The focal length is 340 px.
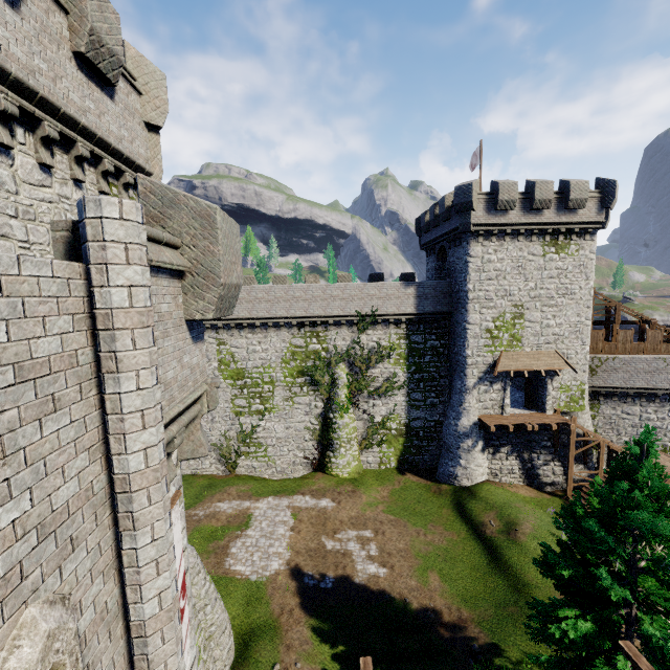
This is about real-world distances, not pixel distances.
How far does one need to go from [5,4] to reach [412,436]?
1196 inches

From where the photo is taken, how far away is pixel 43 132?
7.18 m

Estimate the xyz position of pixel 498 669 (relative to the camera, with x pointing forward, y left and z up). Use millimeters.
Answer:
(13531, -6618, -13510)

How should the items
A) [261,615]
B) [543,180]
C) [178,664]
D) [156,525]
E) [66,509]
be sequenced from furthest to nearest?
[543,180] → [261,615] → [178,664] → [156,525] → [66,509]

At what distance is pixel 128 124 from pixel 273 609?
2114 centimetres

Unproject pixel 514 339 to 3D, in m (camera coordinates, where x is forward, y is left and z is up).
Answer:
(25.50, -13.67, -0.36)

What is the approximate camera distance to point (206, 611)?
13328 millimetres

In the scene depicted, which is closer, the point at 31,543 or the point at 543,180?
the point at 31,543

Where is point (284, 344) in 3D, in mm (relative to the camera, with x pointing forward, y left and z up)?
(27891, 4227, -828)

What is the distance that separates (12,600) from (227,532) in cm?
2193

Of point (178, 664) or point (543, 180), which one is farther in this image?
point (543, 180)

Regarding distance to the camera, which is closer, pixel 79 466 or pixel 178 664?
pixel 79 466

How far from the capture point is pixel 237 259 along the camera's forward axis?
20.7 ft

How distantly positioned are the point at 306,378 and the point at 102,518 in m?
24.4

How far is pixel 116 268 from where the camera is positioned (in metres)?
3.74

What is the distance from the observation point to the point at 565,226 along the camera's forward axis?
24219 millimetres

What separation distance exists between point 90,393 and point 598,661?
14375mm

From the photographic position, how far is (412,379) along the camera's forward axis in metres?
28.7

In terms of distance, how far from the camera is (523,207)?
23875mm

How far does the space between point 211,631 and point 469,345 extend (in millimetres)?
22259

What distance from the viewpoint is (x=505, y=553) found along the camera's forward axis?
19.8 metres

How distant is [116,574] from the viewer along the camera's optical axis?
417 centimetres

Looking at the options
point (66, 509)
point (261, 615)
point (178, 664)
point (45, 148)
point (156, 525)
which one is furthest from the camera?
point (261, 615)
